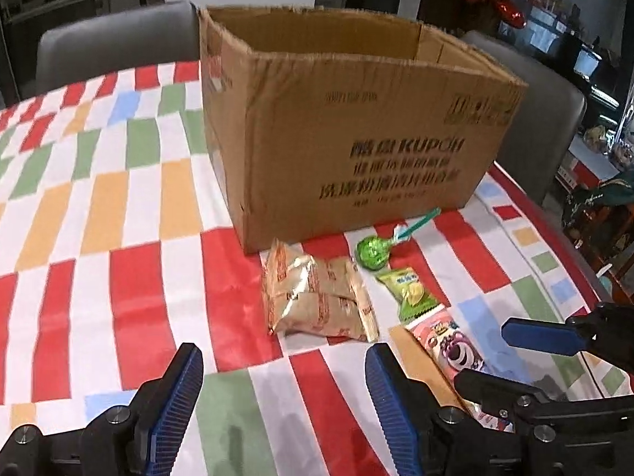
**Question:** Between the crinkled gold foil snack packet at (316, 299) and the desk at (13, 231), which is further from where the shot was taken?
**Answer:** The desk

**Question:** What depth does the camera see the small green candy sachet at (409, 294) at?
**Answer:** 22.7 centimeters

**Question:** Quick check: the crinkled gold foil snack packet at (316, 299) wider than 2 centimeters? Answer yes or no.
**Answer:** Yes

